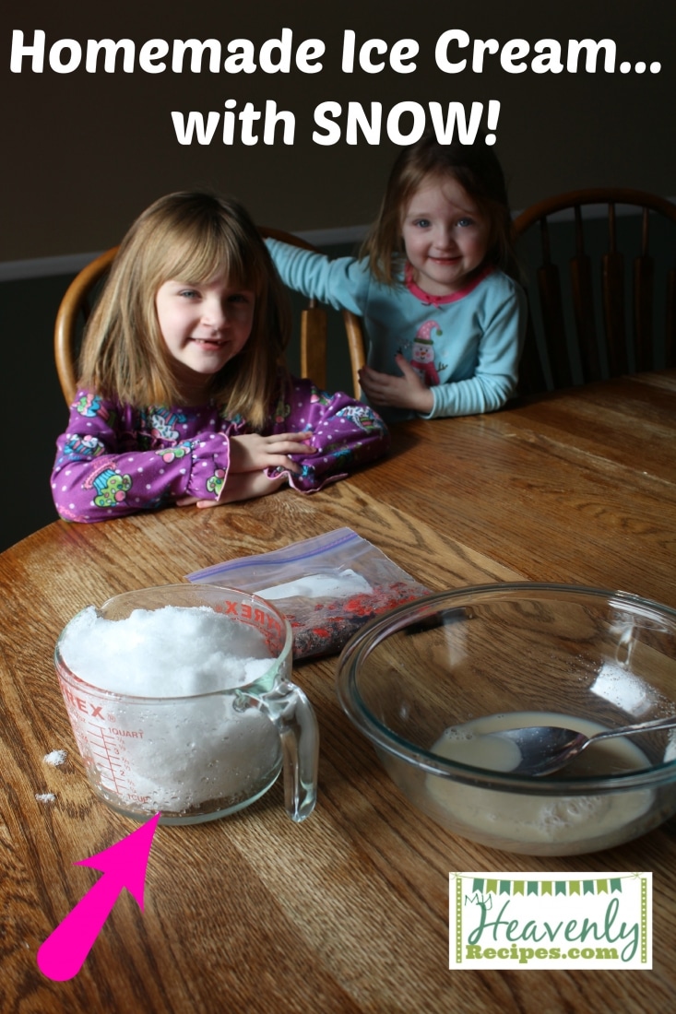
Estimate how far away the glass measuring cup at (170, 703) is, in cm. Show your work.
Endpoints: (65, 703), (312, 705)
Actual span ~ 14.4 cm
Span in the image = sqrt((312 - 65)**2 + (705 - 703)**2) = 247 px
Focal length ~ 950 px
Distance from the camera = focal length * actual span / span in the image = 950 * 14.4 / 247 = 55.4 cm
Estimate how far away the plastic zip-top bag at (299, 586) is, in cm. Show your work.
Endpoints: (187, 577), (430, 592)
Actual span ~ 21.8 cm
Span in the image = sqrt((430 - 187)**2 + (592 - 577)**2) = 243 px
Distance from the camera = focal length * actual span / span in the image = 950 * 21.8 / 243 = 85.2 cm
